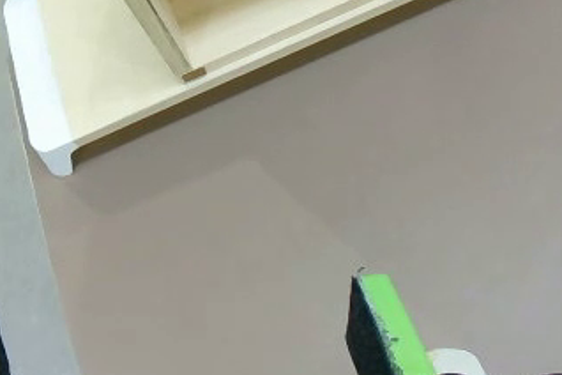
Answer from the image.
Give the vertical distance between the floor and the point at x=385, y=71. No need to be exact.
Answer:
0 in
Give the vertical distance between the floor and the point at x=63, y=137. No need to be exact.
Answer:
2 in
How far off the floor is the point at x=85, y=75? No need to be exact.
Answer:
2 in
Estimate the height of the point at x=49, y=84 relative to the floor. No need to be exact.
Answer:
2 in
